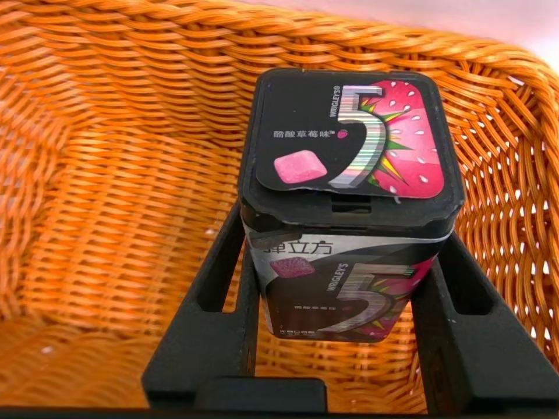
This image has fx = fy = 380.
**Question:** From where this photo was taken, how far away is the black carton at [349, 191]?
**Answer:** 76 millimetres, roughly.

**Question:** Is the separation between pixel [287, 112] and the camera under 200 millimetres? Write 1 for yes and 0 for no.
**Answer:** 1

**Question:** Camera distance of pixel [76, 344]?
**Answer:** Close to 192 millimetres.

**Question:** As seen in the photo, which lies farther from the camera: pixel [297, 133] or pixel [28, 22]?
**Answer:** Pixel [28, 22] is the farther one.

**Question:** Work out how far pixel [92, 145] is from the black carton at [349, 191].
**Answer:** roughly 206 millimetres

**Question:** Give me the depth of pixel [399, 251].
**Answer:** Somewhere near 83 millimetres.

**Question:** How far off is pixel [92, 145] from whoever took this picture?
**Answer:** The camera is 234 millimetres from pixel [92, 145].

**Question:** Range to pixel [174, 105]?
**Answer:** 214 millimetres from the camera.

